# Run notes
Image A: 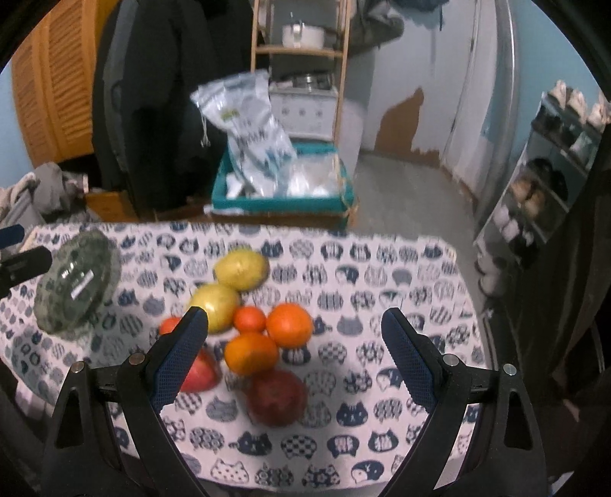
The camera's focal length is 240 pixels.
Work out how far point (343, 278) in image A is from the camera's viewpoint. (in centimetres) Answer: 38.1
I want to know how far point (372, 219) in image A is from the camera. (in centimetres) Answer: 109.1
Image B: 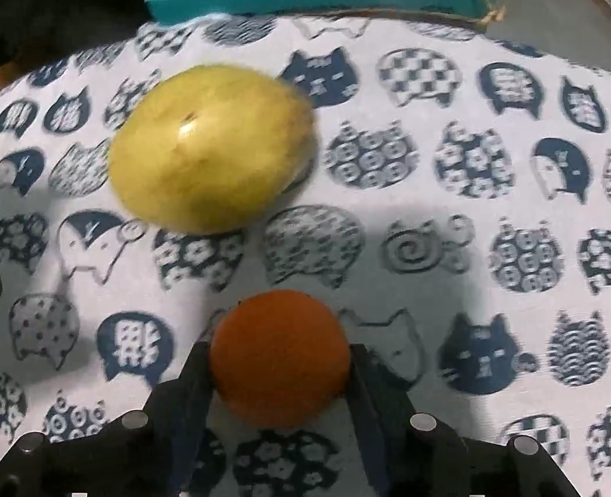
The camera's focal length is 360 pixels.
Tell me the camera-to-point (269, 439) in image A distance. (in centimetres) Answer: 20.6
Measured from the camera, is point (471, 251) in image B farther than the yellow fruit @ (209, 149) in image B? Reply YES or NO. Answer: YES
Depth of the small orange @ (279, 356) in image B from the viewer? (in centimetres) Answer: 9.3
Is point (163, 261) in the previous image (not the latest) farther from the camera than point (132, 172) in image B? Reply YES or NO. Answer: YES
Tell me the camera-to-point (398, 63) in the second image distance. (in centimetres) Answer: 16.1
